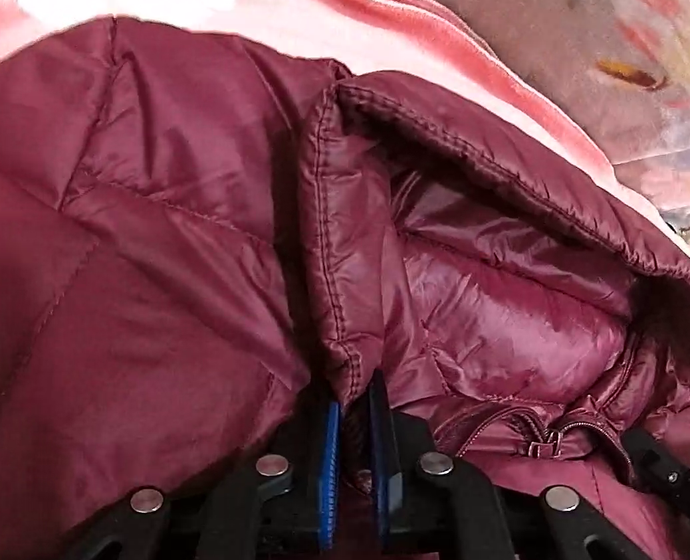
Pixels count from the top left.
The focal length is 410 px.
The maroon quilted puffer jacket at pixel 40,261 lies at a distance from the spot at pixel 277,133 of about 0.076 meters.
From the viewpoint of this photo, the maroon quilted puffer jacket at pixel 40,261 is 0.073 meters away.
The estimated depth of the spot at pixel 88,227 from the camera is 0.084 meters.
